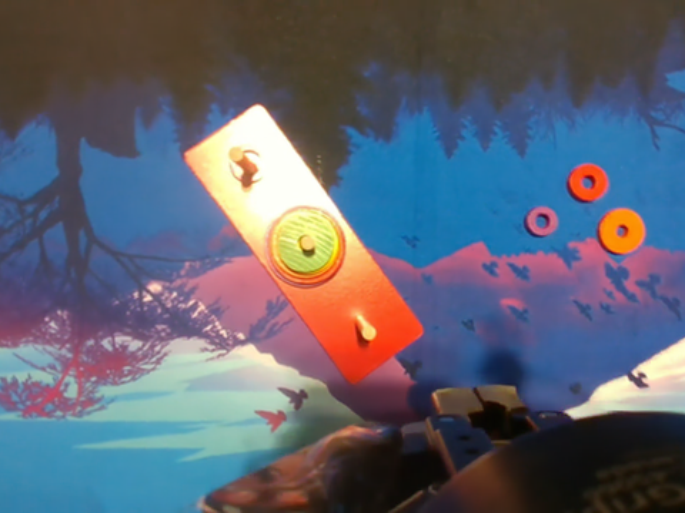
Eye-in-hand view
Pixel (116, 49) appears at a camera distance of 41.2 cm.
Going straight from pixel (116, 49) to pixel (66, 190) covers 9.4 cm.
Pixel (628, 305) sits 42.7 cm from the camera.
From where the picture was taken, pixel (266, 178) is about 41.1 cm away.
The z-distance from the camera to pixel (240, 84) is 41.5 cm.
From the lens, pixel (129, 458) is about 41.1 cm away.
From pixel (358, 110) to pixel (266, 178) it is 7.5 cm.
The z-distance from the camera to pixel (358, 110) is 41.9 cm.
